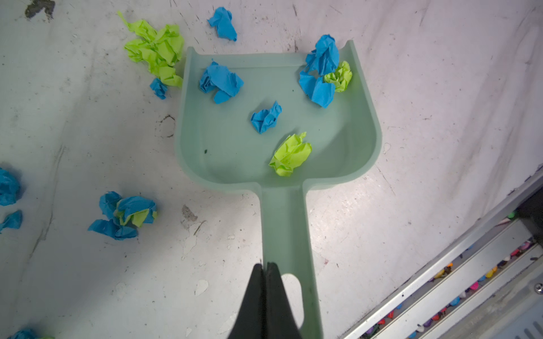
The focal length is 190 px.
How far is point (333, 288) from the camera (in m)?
0.192
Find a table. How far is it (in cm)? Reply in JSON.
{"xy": [426, 87], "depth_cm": 18.6}
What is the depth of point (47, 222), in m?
0.198
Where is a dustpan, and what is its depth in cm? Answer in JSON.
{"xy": [223, 153], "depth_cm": 16.2}
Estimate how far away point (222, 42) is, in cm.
18.9
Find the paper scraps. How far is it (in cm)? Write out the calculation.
Location: (266, 117)
Edge pixels: (253, 125), (282, 110)
Apparent span = sqrt((282 - 253)^2 + (125 - 110)^2) = 33 px
Real span ≈ 2.8 cm
Distance from the camera = focal length * real span / apparent span = 190 * 2.8 / 33 = 16.1 cm
